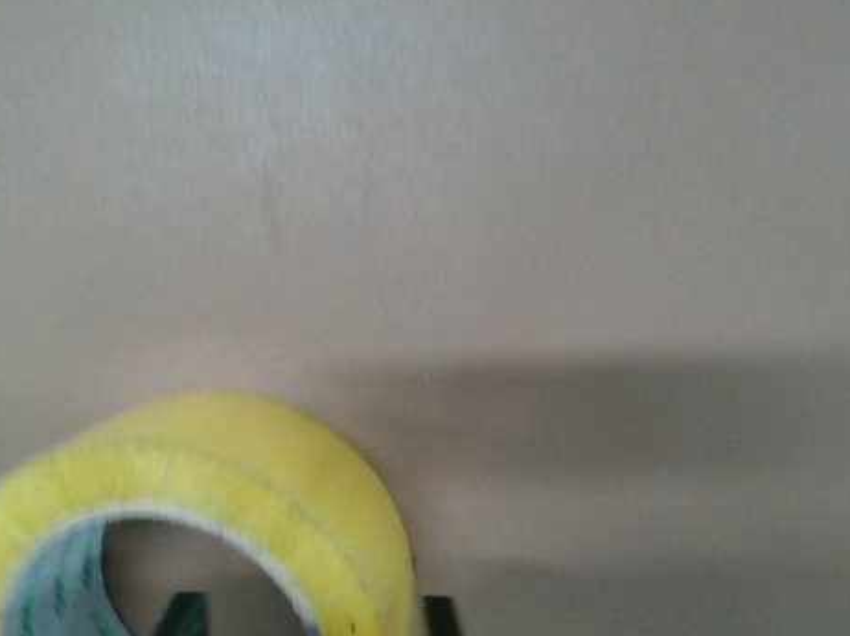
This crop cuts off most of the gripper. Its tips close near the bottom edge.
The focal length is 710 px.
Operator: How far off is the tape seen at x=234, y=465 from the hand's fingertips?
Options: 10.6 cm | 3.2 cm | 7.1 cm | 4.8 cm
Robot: 4.8 cm
